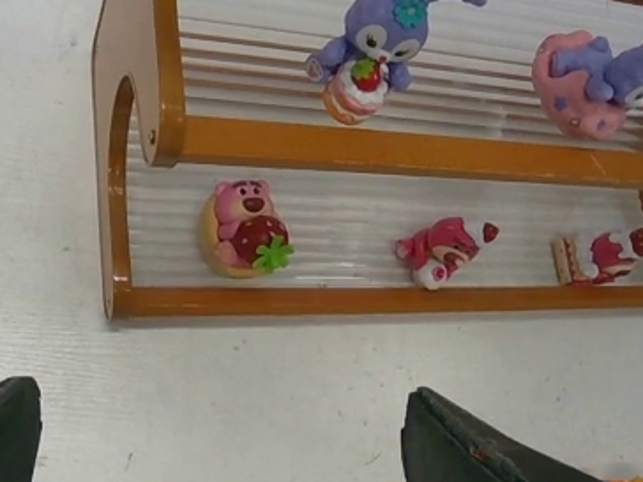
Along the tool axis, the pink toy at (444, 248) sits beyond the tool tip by 25.4 centimetres.
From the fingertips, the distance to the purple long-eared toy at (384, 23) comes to 20.8 centimetres.
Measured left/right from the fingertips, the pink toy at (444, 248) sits 13.8 centimetres right.
